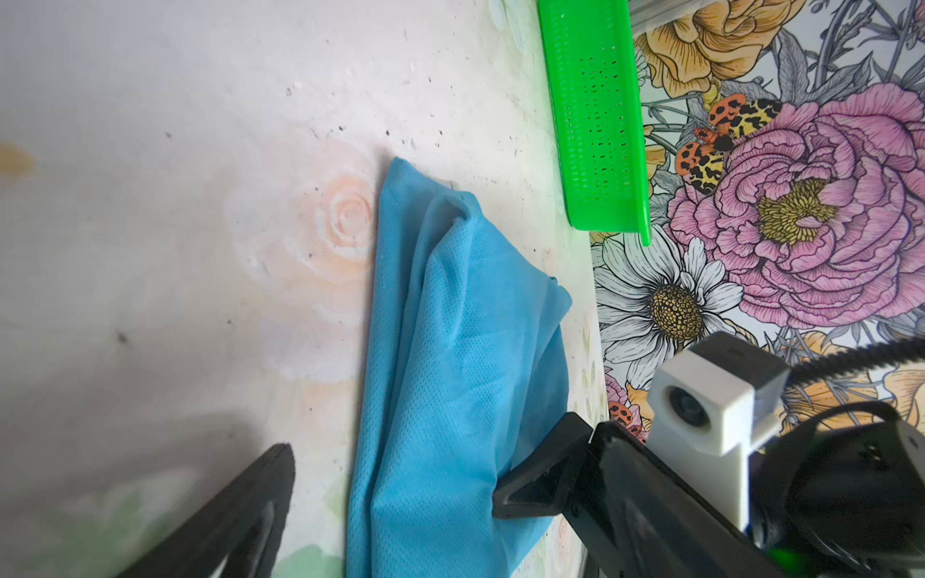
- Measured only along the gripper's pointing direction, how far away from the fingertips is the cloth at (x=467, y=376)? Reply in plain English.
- 62 mm more.
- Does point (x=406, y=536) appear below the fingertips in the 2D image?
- Yes.
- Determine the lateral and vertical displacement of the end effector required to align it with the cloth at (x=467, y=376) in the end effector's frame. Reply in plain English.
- Shift 10 mm right and 25 mm down.
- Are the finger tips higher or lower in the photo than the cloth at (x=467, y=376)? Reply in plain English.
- The finger tips are lower in the photo.
